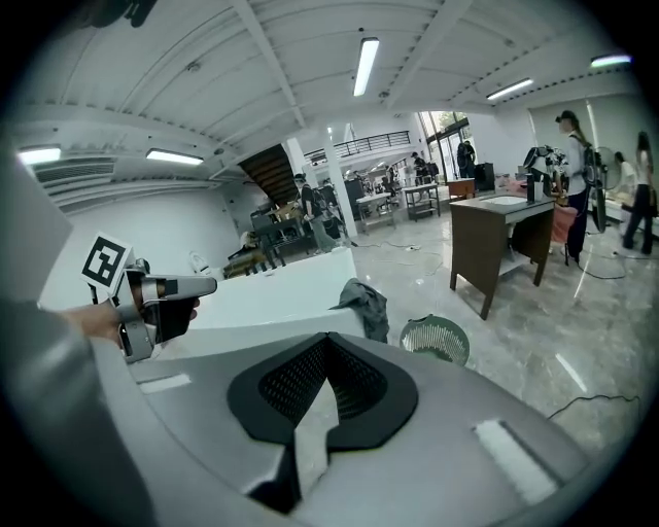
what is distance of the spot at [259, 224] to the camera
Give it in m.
About 3.682 m.
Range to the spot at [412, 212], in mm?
About 3296 mm.
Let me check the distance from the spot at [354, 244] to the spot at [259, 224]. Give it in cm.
About 242.1 cm.
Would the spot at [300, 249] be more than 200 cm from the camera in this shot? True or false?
True.
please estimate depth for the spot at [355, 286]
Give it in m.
About 0.627 m.
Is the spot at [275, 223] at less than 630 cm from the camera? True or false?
True.
